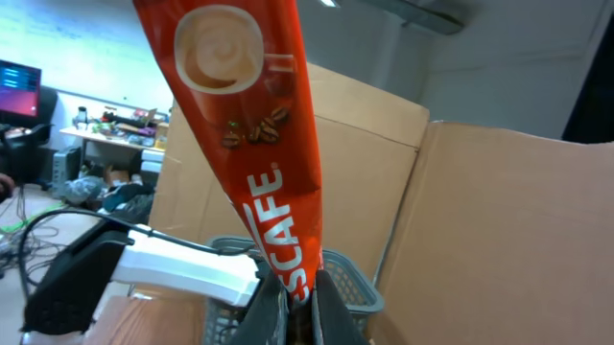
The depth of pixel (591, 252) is 54.3 centimeters.
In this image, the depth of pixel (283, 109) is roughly 6.2 centimeters.
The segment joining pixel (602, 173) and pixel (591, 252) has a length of 14.2 centimeters.
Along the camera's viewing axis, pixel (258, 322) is 6.2 centimeters out.
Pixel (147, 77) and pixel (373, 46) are 261.7 centimeters apart.
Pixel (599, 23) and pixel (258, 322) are 296.5 centimeters apart.
